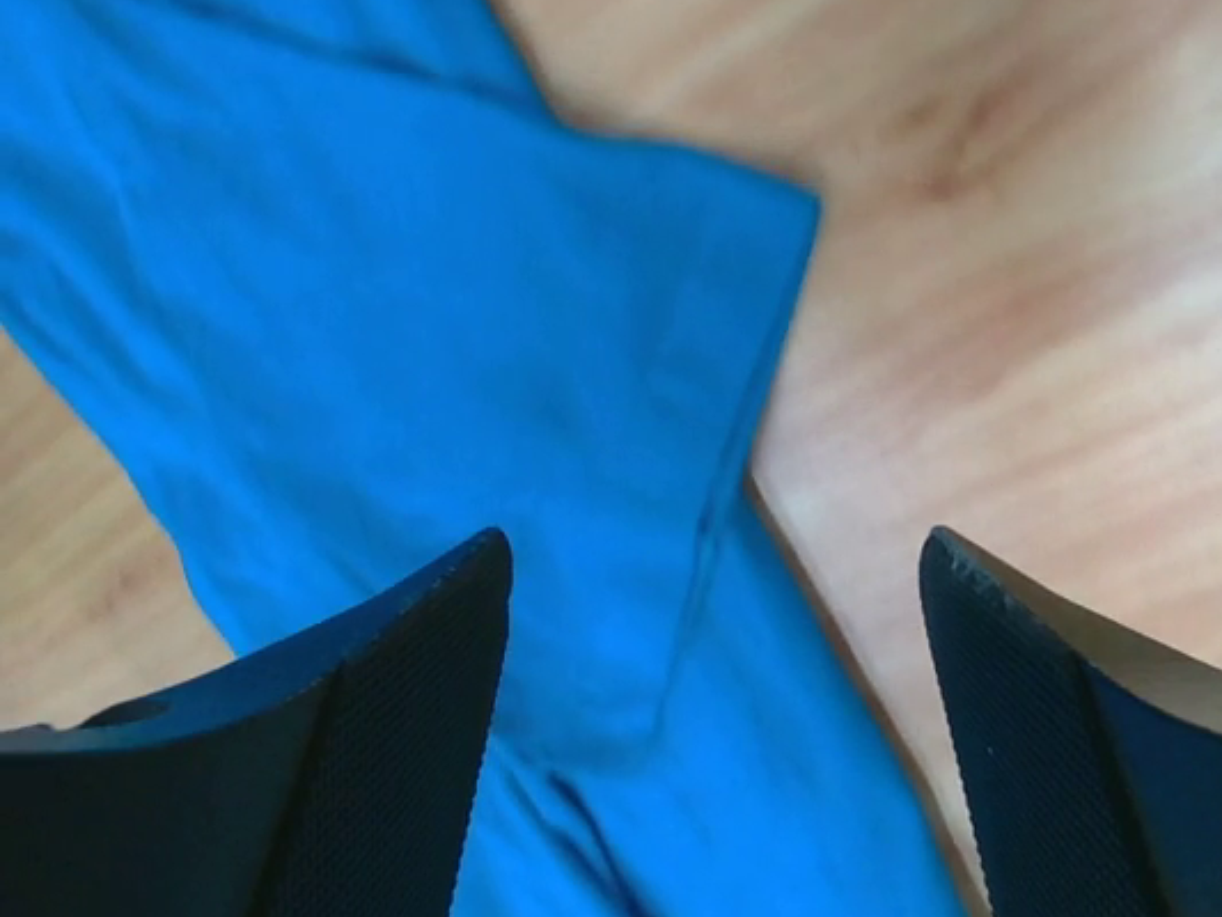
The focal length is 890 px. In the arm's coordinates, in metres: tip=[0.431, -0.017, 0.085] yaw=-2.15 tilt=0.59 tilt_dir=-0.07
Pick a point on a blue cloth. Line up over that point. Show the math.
Blue cloth: at (370, 315)
Where the gripper would land: (805, 430)
Gap right in the image: about -0.108 m
Gap up in the image: about 0.023 m
Image right, in the arm's axes = (cos(yaw), sin(yaw)) = (cos(-2.15), sin(-2.15)) = (-0.547, -0.837)
Image up, in the arm's axes = (-sin(yaw), cos(yaw)) = (0.837, -0.547)
Move = gap right * image right + gap up * image up = -0.108 * (-0.547, -0.837) + 0.023 * (0.837, -0.547) = (0.078, 0.078) m
Target = tip + move = (0.431, -0.017) + (0.078, 0.078) = (0.509, 0.061) m
Length of the move = sqrt(0.078^2 + 0.078^2) = 0.110 m
Lined up already (within 0.02 m)? 0.110 >= 0.02, so no
